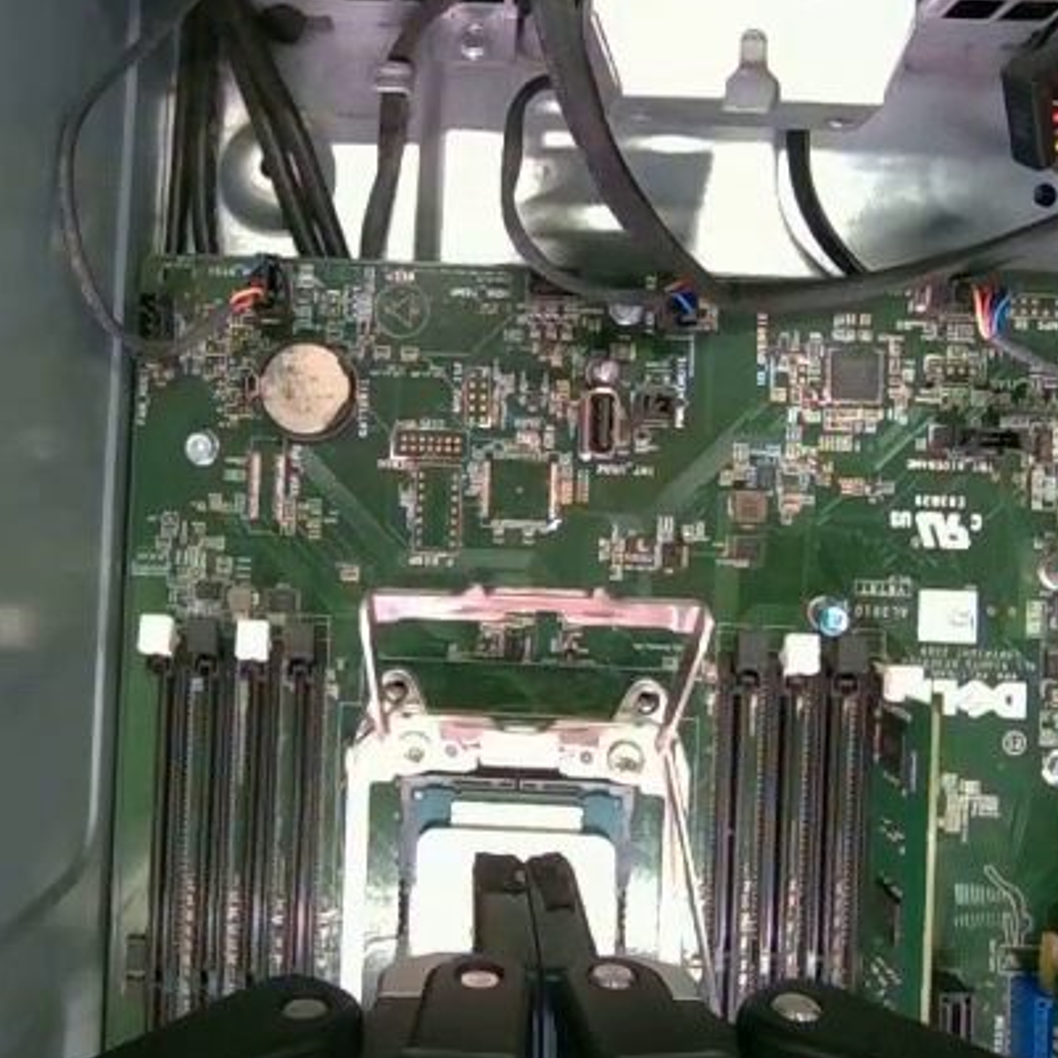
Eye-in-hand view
In the real world, how wide is the coin battery near (307, 381)?
Answer: I'd say 2 cm.
What's the range from the camera to the cpu cover near (534, 597)?
Answer: Maybe 23 cm.
What's the straight distance from the coin battery near (307, 381) over to the cpu cover near (534, 597)?
Answer: I'd say 7 cm.
Checking: how far is the coin battery near (307, 381) from my camera right now?
Answer: 23 cm or so.
